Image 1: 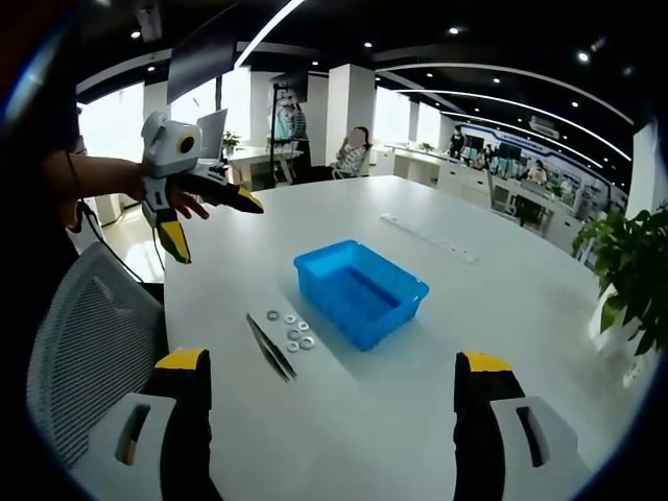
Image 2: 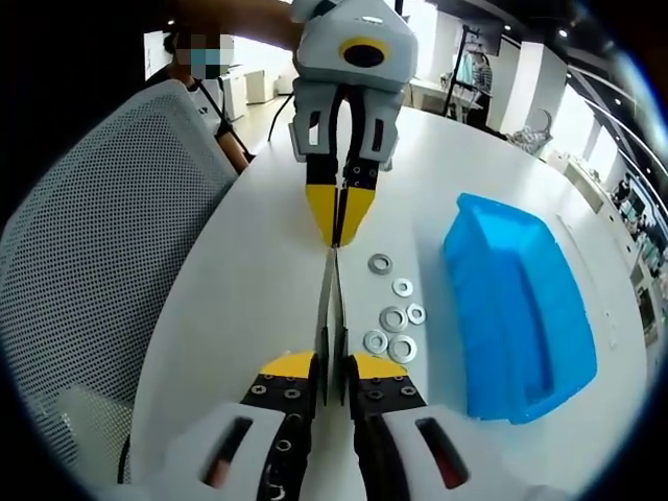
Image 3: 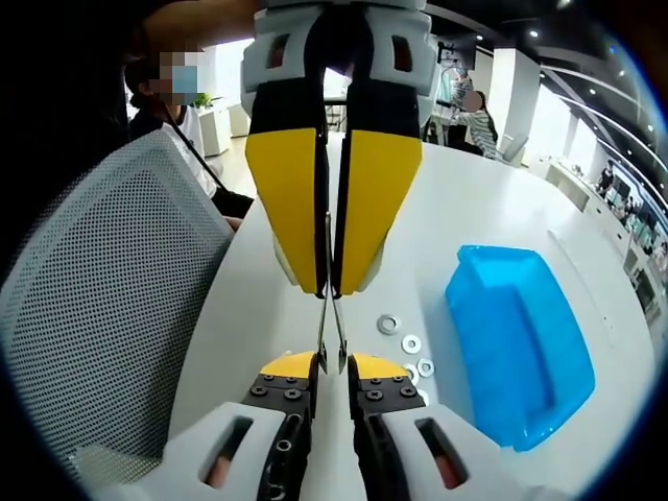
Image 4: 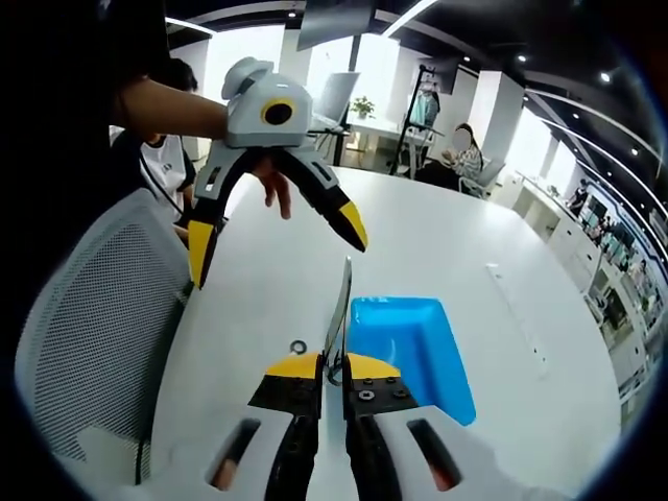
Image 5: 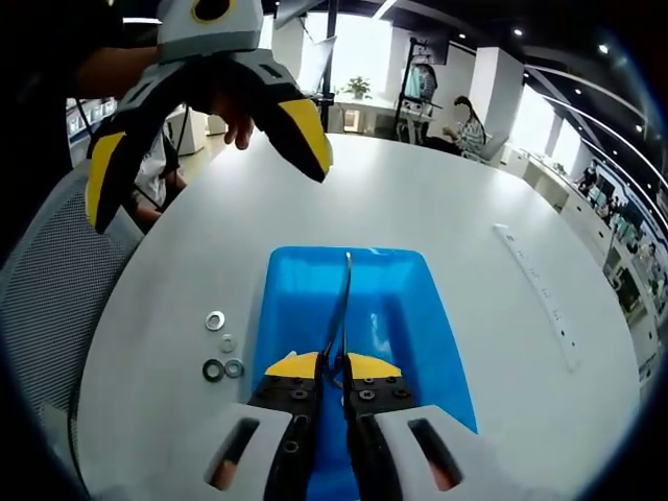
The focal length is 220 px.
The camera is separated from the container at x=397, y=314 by 18.5 cm.
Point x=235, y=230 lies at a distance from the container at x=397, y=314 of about 21.0 cm.
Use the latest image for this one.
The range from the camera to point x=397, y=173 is 42.5 cm.
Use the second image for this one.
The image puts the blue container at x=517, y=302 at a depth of 14.7 cm.
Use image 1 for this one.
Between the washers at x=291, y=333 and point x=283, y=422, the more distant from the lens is the washers at x=291, y=333.
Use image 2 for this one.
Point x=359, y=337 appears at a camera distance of 13.1 cm.
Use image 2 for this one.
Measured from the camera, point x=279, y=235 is 18.0 cm away.
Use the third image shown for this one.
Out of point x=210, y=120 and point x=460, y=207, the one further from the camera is point x=210, y=120.
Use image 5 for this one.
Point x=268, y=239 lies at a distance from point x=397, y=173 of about 31.1 cm.
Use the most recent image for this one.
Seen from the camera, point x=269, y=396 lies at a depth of 6.6 cm.
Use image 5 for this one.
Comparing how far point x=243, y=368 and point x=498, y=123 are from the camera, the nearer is point x=243, y=368.
